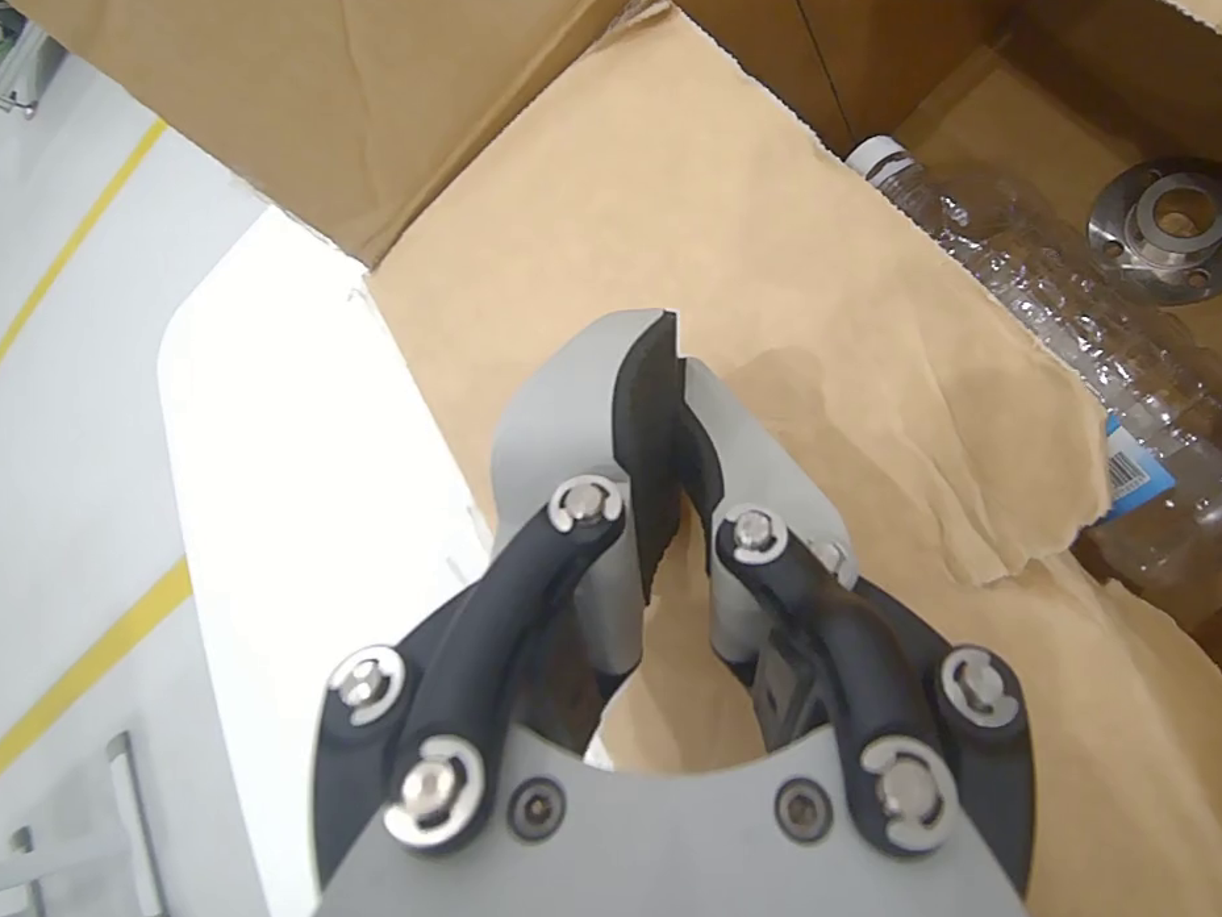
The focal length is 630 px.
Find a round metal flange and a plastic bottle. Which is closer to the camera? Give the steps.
Round metal flange: at (1171, 232), depth ≈ 22.2 cm
Plastic bottle: at (1206, 483), depth ≈ 17.3 cm
Depths: 17.3 < 22.2
Closer: plastic bottle
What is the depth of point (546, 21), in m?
0.16
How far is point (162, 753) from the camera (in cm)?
136.1
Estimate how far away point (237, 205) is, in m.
1.63
